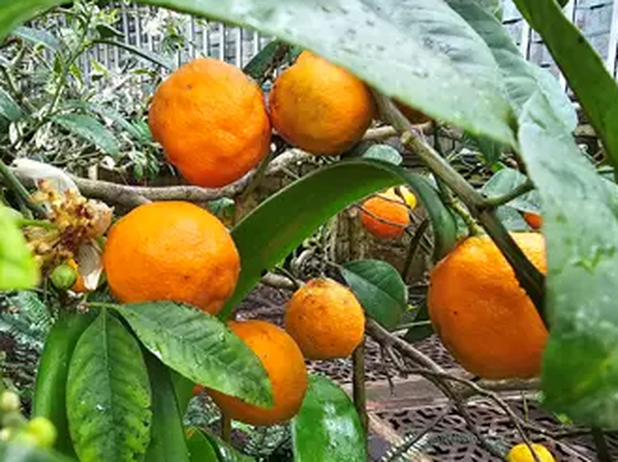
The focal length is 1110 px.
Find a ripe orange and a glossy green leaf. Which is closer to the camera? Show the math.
Ripe orange: pixel (489, 308), depth ~ 44.3 cm
Glossy green leaf: pixel (581, 79), depth ~ 37.7 cm
Depths: 37.7 < 44.3
Answer: glossy green leaf
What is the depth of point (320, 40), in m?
0.330
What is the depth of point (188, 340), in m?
0.465
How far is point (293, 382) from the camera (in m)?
0.559
